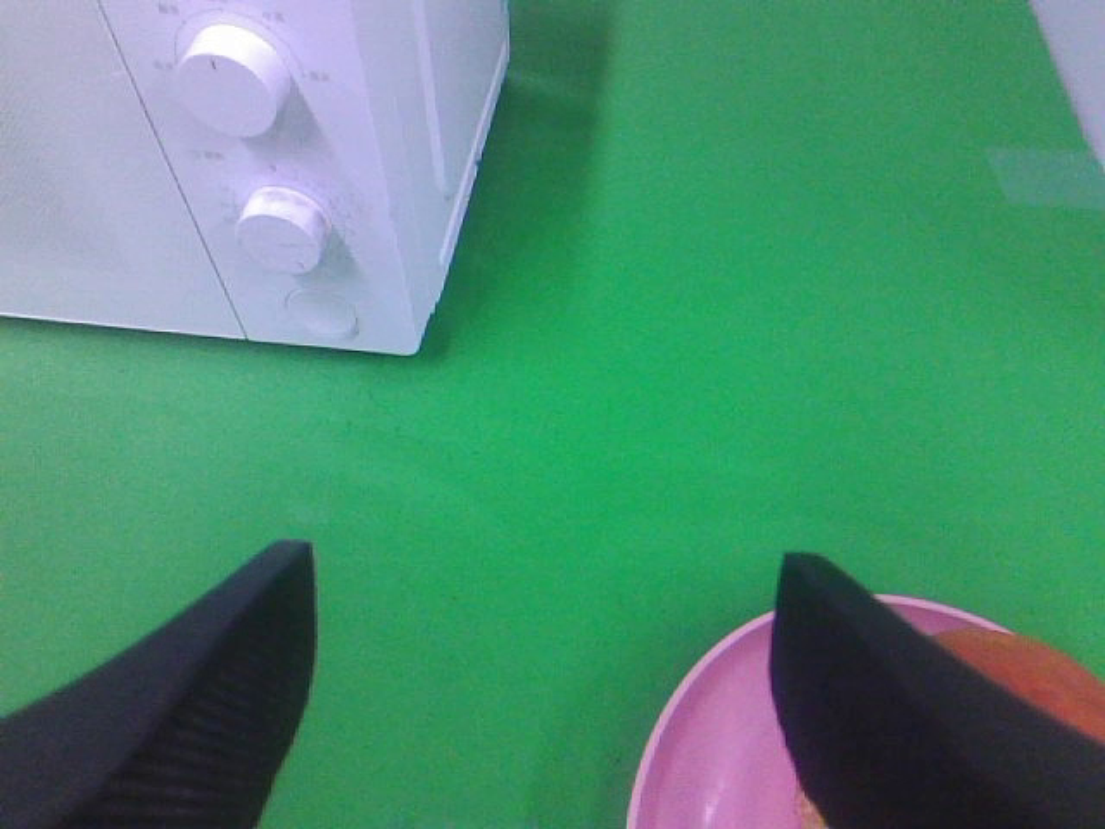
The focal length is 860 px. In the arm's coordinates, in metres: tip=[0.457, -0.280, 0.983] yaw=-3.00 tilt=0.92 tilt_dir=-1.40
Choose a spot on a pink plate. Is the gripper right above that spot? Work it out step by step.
Pink plate: at (715, 769)
Going straight down, the gripper lands at: (571, 810)
Gap right in the picture ≈ 0.054 m
Gap up in the picture ≈ 0.011 m
Picture right, in the arm's axes = (cos(yaw), sin(yaw)) = (cos(-3.00), sin(-3.00)) = (-0.990, -0.141)
Picture up, in the arm's axes = (-sin(yaw), cos(yaw)) = (0.141, -0.990)
Move = gap right * picture right + gap up * picture up = 0.054 * (-0.990, -0.141) + 0.011 * (0.141, -0.990) = (-0.052, -0.019) m
Goal = tip + move = (0.457, -0.280) + (-0.052, -0.019) = (0.405, -0.299) m
Distance to move = sqrt((-0.052)^2 + (-0.019)^2) = 0.055 m
Lined up (within 0.02 m)? 0.055 >= 0.02, so no
